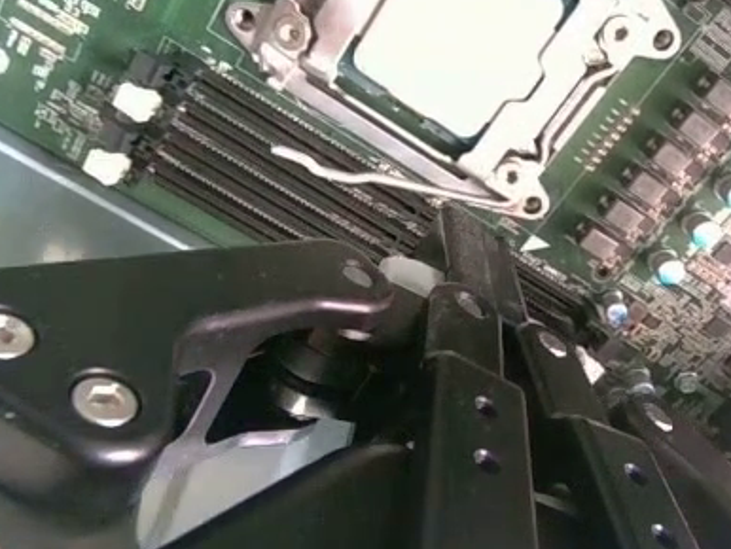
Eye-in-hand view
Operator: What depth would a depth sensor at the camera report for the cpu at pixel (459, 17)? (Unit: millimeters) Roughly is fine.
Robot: 191 millimetres
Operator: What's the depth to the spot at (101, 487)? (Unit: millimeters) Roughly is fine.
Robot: 68 millimetres
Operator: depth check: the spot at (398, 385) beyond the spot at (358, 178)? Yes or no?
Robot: no
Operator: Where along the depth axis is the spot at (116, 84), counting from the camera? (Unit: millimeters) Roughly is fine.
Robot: 213 millimetres
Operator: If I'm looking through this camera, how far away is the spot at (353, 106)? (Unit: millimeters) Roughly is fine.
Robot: 211 millimetres
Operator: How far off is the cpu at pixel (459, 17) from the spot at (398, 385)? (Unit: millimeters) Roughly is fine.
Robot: 117 millimetres
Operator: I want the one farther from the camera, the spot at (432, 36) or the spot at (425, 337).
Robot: the spot at (432, 36)
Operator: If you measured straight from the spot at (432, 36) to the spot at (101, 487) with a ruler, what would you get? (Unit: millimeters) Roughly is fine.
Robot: 154 millimetres
